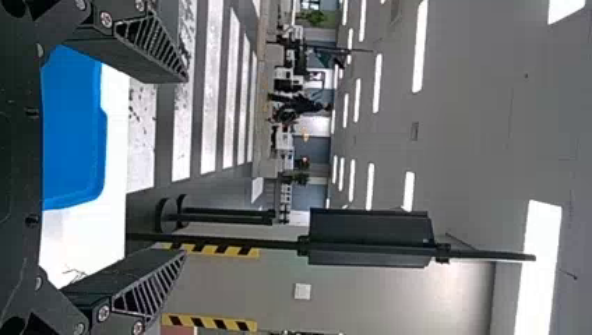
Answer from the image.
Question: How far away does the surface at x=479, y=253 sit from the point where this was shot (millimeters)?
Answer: 1653 mm

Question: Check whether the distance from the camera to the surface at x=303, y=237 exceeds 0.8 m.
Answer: Yes

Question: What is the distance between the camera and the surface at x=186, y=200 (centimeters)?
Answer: 292.2 cm

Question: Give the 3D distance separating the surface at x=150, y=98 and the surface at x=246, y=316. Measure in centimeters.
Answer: 184.4 cm

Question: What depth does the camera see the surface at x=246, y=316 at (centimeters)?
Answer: 245.5 cm

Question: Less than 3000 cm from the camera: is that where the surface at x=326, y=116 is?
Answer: Yes

